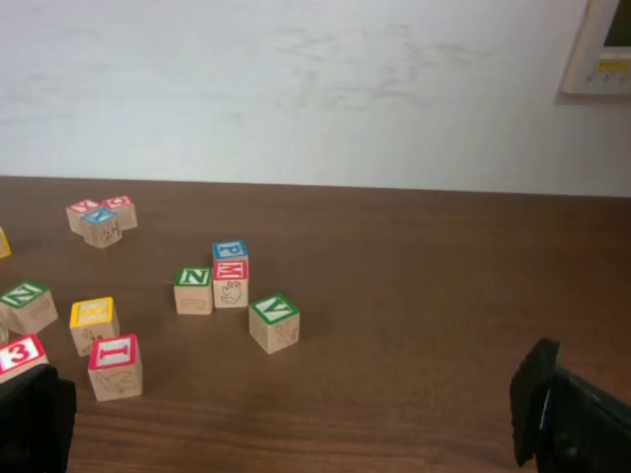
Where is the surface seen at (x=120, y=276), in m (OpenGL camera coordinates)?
(-0.193, -0.040, -0.404)

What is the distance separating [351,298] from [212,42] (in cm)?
36.7

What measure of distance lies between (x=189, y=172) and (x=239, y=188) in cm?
8.0

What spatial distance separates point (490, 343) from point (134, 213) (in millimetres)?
391

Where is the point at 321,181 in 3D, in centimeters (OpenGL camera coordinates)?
(0.7, 7.9, -62.5)

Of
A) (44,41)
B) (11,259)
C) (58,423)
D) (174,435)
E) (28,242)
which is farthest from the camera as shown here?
(44,41)

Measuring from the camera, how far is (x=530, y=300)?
0.42 m

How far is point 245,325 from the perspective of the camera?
359mm

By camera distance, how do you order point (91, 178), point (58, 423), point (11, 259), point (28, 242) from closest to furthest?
point (58, 423) < point (11, 259) < point (28, 242) < point (91, 178)

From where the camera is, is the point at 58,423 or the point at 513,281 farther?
the point at 513,281

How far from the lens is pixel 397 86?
563mm

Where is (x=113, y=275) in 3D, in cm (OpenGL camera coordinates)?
(-20.1, -3.9, -40.5)

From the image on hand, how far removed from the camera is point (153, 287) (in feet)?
1.30

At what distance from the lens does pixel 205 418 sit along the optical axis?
0.28 metres

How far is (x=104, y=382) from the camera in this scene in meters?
0.27

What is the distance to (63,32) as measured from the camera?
50.9cm

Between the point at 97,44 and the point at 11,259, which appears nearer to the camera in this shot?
the point at 11,259

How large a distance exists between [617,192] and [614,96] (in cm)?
14.1

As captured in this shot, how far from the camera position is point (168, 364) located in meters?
0.32

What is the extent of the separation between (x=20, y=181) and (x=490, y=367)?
2.118 ft

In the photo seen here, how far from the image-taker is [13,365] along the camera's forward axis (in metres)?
0.26

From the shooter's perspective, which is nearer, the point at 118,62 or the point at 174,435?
the point at 174,435

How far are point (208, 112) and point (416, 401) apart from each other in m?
0.44
